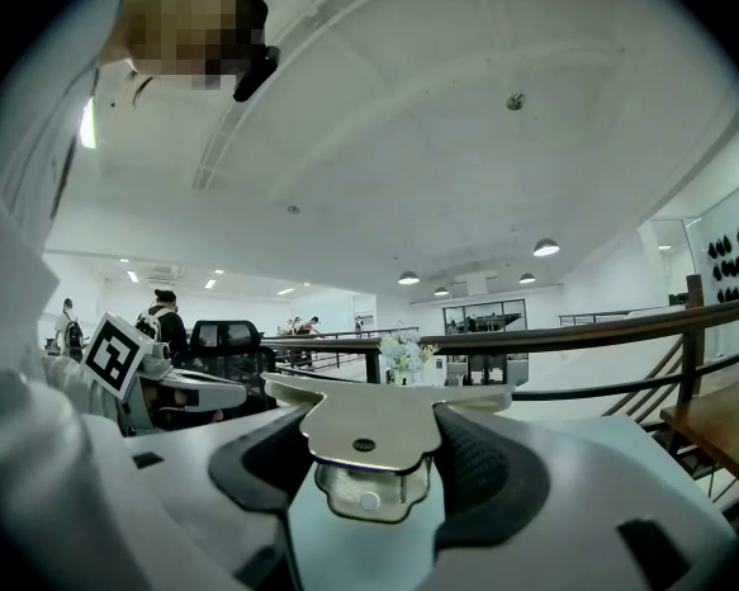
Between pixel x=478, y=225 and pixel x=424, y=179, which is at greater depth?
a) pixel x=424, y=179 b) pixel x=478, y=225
b)
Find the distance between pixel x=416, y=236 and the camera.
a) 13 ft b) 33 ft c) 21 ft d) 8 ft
a)
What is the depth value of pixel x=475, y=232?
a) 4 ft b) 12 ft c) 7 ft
b)
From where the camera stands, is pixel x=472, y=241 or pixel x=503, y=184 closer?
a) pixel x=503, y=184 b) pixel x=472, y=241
a)
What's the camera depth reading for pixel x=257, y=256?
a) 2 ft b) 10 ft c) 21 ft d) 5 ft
b)
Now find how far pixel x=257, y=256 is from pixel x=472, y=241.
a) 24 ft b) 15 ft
b)
